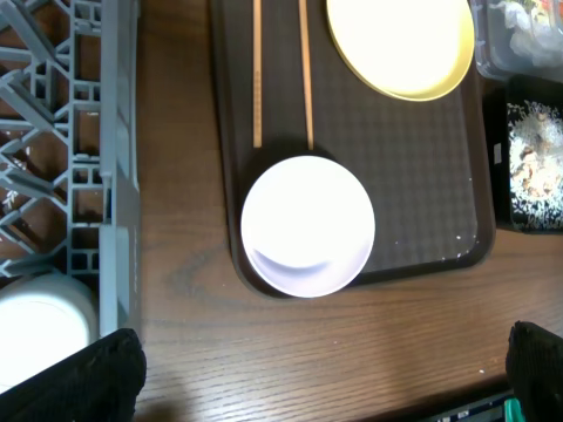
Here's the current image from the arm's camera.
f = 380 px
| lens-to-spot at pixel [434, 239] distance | 16.1 inches. |
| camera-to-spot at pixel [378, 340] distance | 15.1 inches. |
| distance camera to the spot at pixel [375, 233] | 15.3 inches. |
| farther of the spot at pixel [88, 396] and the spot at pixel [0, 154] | The spot at pixel [0, 154]. |
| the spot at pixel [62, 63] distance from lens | 12.6 inches. |
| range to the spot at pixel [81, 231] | 12.3 inches. |
